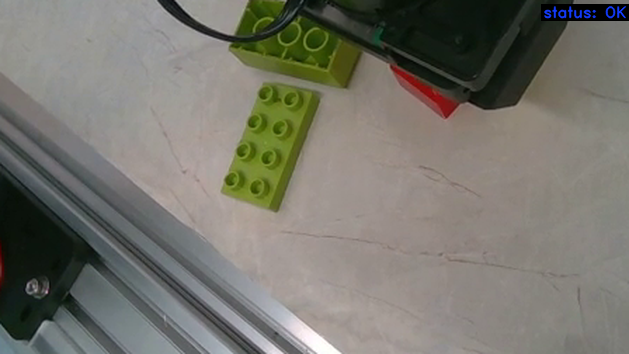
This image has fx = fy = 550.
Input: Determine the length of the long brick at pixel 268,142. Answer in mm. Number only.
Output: 63
